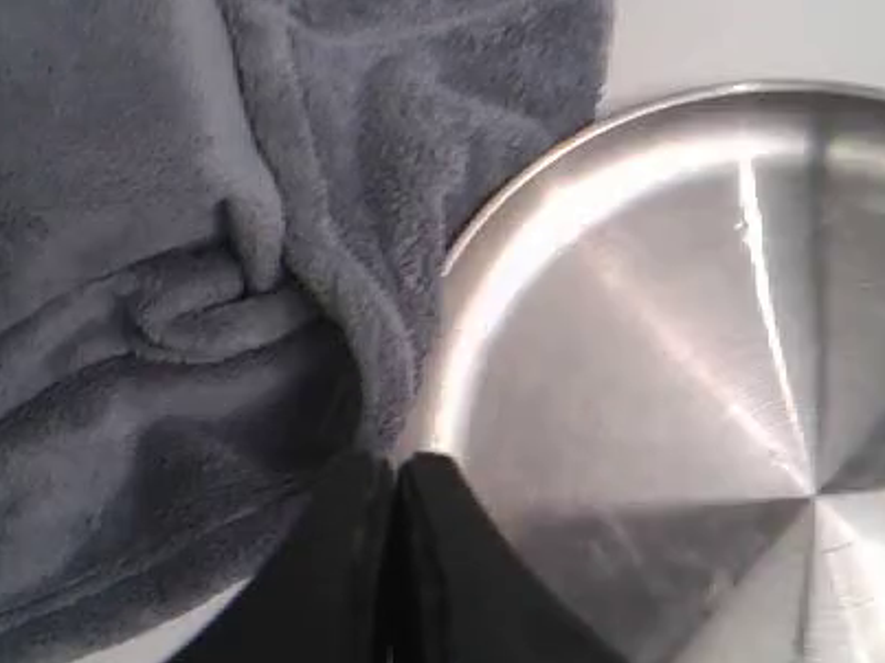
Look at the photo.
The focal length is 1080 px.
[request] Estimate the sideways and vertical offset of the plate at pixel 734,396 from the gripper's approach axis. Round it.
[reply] right: 11 cm, then down: 7 cm
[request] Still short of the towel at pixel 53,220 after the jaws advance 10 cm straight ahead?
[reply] yes
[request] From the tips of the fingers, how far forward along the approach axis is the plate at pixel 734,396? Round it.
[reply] 20 cm
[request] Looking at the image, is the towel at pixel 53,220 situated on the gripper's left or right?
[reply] left
